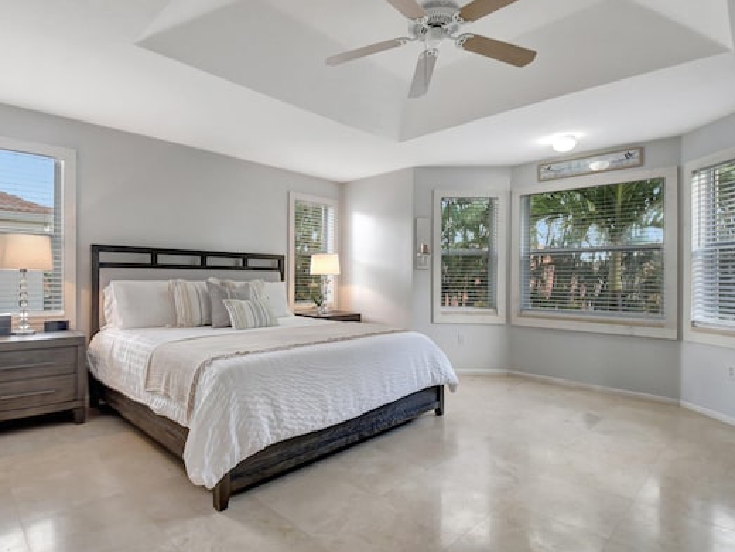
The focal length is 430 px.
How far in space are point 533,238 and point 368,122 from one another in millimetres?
2469

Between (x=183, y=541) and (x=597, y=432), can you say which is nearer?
(x=183, y=541)

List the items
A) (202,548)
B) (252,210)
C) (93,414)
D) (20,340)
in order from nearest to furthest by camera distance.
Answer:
(202,548)
(20,340)
(93,414)
(252,210)

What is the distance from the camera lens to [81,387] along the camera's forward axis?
3185 millimetres

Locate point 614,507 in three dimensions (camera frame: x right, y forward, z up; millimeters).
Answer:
(1250, 2243, -1174)

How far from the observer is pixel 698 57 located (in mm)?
2616

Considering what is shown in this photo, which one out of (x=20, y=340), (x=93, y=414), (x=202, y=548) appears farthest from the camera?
(x=93, y=414)

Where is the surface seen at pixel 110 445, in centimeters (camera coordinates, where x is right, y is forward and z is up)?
(-176, 285, -115)

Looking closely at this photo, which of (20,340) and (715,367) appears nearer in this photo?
(20,340)

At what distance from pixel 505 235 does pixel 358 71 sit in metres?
2.70

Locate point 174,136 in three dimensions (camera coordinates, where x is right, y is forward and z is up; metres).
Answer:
(-1.85, 3.99, 1.34)

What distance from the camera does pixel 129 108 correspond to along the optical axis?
3.30 metres

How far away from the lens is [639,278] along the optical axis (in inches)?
170

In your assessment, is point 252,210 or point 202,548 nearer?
point 202,548

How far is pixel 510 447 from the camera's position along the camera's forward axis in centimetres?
298

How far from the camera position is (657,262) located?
166 inches

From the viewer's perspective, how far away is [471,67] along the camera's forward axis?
335 centimetres

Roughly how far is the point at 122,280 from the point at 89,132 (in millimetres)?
1340

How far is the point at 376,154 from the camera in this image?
4571 millimetres

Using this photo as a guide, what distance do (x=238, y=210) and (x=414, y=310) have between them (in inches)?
93.4

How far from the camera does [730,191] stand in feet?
12.0

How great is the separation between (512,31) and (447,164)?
2160 mm

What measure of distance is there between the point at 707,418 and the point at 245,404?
12.6ft
